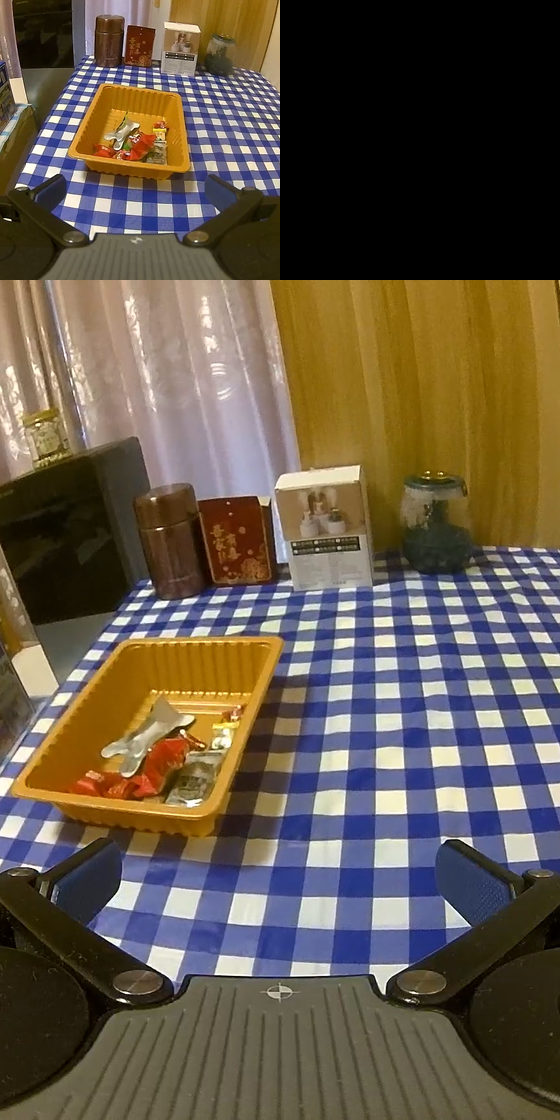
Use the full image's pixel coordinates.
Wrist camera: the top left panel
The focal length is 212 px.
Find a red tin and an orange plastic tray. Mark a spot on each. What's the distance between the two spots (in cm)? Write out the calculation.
Red tin: at (139, 45), depth ≈ 77.1 cm
Orange plastic tray: at (142, 95), depth ≈ 56.1 cm
Difference across the image ≈ 22.6 cm
Depth difference = 77.1 - 56.1 = 21.0 cm
Straight-line distance = √(difference across the image² + depth difference²) = √(22.6² + 21.0²) = 30.9 cm
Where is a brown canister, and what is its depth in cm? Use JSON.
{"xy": [110, 42], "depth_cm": 75.1}
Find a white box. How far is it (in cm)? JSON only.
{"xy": [180, 49], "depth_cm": 73.7}
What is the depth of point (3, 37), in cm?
159.0
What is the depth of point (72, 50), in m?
0.95
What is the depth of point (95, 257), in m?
0.05
